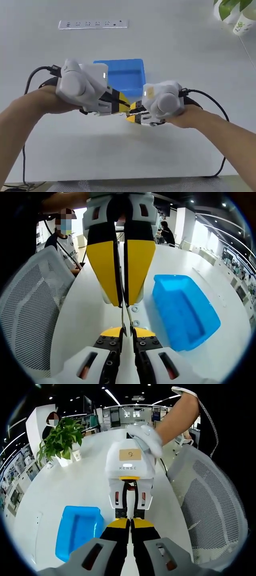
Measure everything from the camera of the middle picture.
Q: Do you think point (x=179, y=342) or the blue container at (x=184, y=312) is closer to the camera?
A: Point (x=179, y=342).
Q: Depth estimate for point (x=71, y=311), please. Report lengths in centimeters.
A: Approximately 16 centimeters.
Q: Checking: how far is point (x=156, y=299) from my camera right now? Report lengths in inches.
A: Approximately 7 inches.
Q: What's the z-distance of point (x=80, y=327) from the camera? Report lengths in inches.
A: Approximately 5 inches.
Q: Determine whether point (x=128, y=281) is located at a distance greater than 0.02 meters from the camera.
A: Yep.
